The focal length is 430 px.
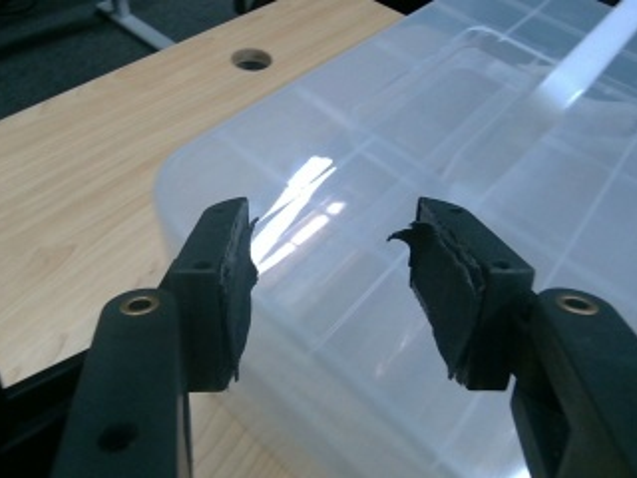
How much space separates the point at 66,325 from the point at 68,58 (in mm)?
1606

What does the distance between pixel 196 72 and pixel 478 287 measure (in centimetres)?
48.7

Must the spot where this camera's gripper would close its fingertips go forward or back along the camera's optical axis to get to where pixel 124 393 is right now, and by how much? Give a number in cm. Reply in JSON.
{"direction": "back", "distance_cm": 5.3}

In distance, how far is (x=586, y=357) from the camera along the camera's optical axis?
2.44 inches

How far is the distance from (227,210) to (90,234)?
0.961 feet

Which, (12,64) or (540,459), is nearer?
(540,459)

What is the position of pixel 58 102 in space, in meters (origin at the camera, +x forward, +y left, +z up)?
(0.432, 0.267, 0.140)

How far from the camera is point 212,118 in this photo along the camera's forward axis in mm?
446

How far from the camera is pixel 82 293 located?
1.034 ft

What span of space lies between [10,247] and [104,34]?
1.646 m

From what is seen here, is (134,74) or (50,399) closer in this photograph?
(50,399)

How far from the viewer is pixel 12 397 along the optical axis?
0.200 feet

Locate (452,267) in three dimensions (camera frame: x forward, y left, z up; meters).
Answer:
(0.090, -0.028, -0.006)

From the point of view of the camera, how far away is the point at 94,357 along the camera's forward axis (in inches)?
2.38

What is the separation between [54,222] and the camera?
349 millimetres

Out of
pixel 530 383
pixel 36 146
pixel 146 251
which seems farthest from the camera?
pixel 36 146

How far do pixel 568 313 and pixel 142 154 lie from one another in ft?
1.325

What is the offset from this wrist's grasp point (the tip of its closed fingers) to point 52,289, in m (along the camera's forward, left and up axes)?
(0.207, 0.200, -0.043)

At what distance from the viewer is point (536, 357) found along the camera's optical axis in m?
0.074

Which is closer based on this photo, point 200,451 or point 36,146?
point 200,451

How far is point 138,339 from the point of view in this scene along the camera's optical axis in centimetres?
6.4

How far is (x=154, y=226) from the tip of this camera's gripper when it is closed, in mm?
286

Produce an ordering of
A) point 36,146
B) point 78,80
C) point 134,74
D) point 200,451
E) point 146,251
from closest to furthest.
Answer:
point 200,451 < point 146,251 < point 36,146 < point 134,74 < point 78,80

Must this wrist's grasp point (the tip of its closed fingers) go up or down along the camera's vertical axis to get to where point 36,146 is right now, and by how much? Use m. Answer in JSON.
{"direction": "up", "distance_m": 0.082}

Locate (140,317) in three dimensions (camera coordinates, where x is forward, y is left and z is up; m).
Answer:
(0.069, 0.029, -0.013)

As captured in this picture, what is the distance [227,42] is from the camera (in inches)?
21.11
